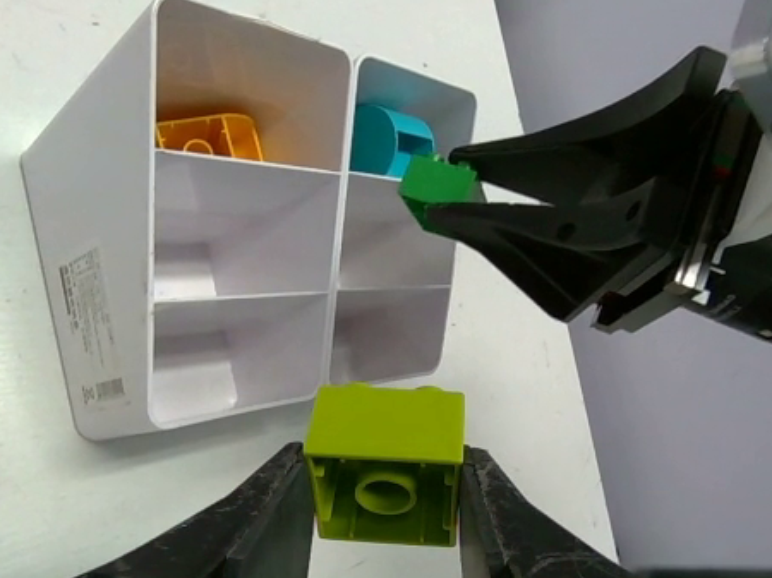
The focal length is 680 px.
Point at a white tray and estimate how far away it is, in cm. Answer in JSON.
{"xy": [330, 299], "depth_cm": 32.4}
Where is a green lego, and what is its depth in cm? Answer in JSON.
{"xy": [383, 448], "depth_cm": 13.4}
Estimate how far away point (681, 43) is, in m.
0.64
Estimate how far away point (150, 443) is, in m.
0.34
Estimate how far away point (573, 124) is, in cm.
26.5
